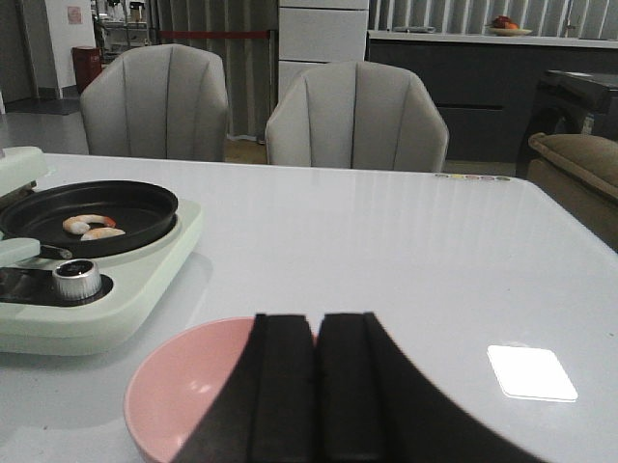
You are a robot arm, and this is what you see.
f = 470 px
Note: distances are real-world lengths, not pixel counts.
line length pixel (31, 265) to pixel (126, 435) ... 181 mm.
depth order pixel (145, 283) vs pixel (343, 434) - farther ... Pixel (145, 283).
pixel (126, 435) depth value ... 328 mm.
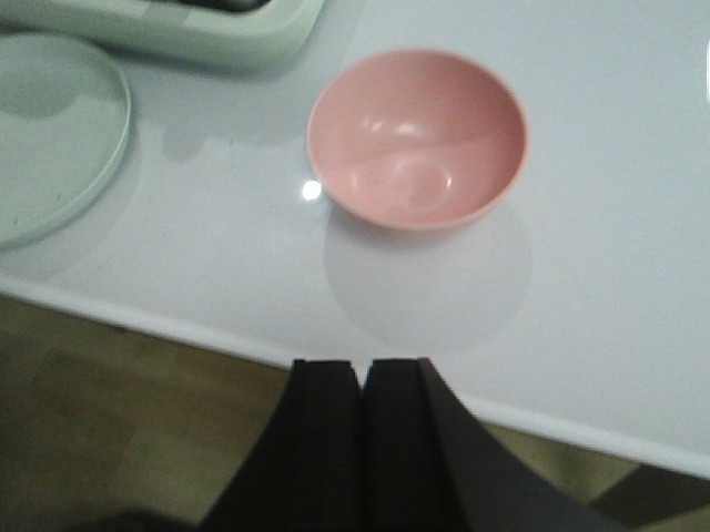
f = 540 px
line length pixel (650, 399) to pixel (145, 124) ... 387 mm.
depth order pixel (156, 390) vs pixel (350, 251) - farther ... Pixel (156, 390).
pixel (650, 399) depth value ... 315 mm.
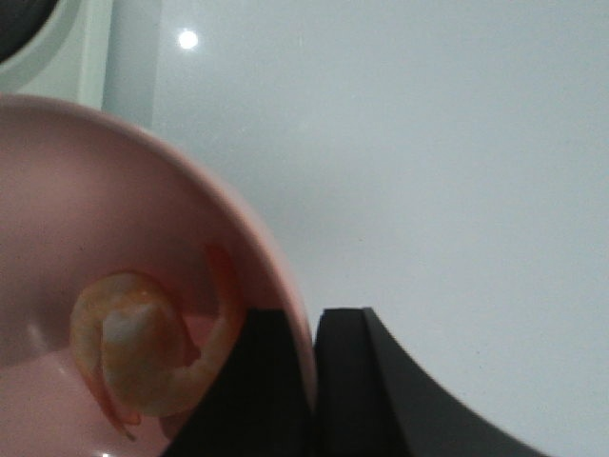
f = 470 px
line length pixel (186, 356) to pixel (67, 15) ... 232 mm.
depth order pixel (95, 414) vs pixel (550, 129) - farther ... Pixel (550, 129).
pixel (579, 404) depth value ... 306 mm.
